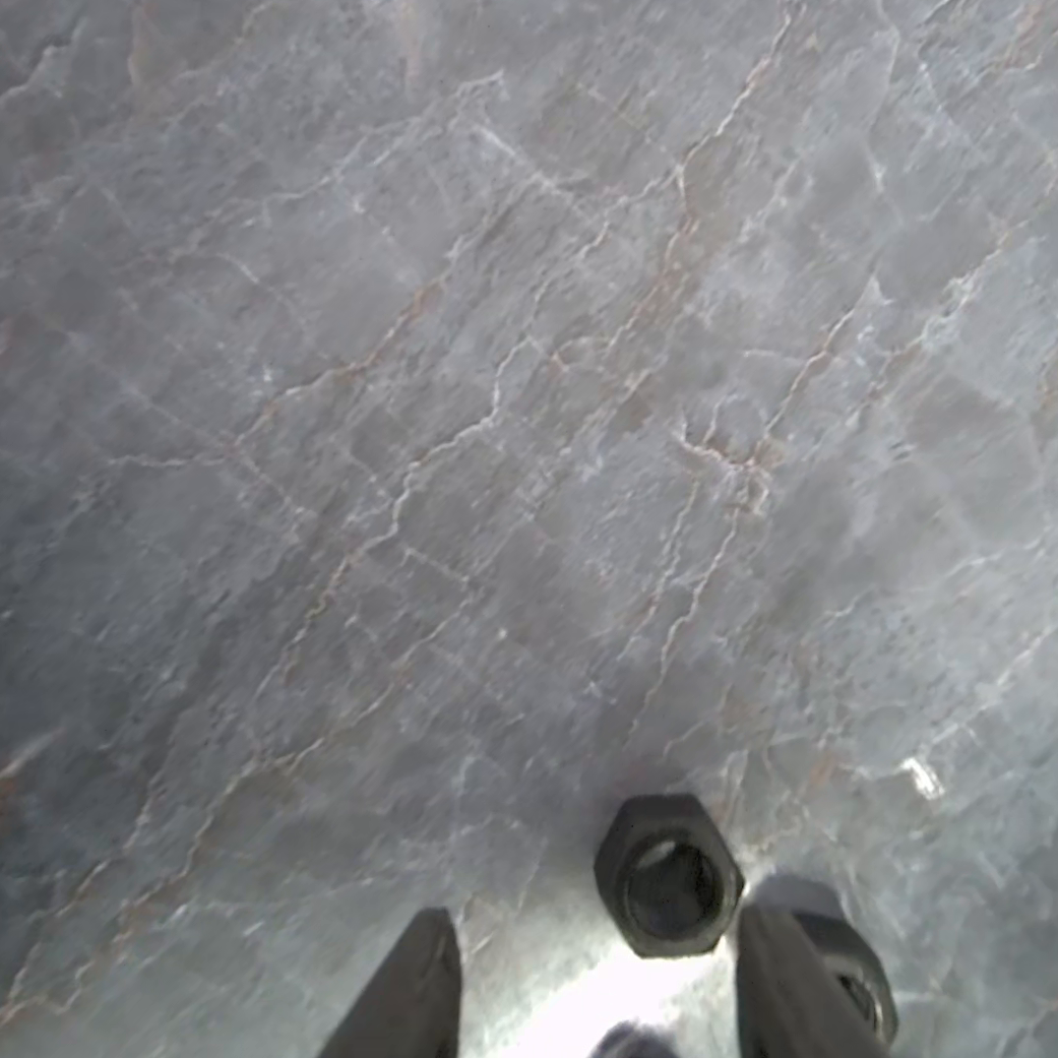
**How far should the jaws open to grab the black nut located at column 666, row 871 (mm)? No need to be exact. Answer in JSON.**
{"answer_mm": 23}

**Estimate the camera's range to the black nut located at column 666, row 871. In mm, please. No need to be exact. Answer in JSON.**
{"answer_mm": 128}

